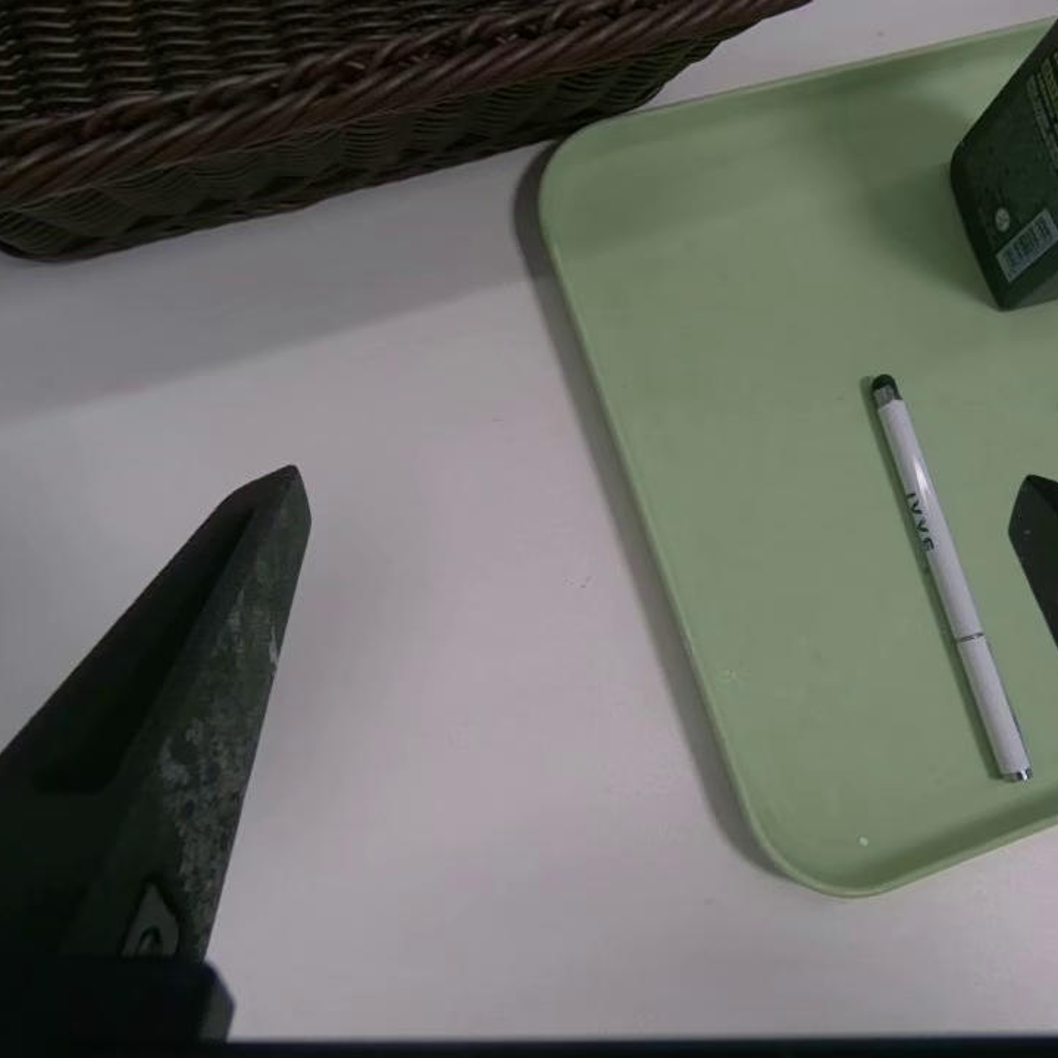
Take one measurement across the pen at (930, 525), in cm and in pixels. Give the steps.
True size ≈ 13.9 cm
Edges: (879, 376), (1019, 780)
Size in pixels = √((1019 - 879)² + (780 - 376)²) = 428 px
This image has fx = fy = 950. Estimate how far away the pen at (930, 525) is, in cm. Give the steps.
Depth = focal length · true size / size in pixels = 950 · 13.9 / 428 = 30.9 cm
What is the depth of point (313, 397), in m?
0.312
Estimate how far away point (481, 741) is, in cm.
29.3
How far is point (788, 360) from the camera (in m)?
0.328
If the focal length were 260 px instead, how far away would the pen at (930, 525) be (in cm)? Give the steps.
Depth = focal length · true size / size in pixels = 260 · 13.9 / 428 = 8.4 cm
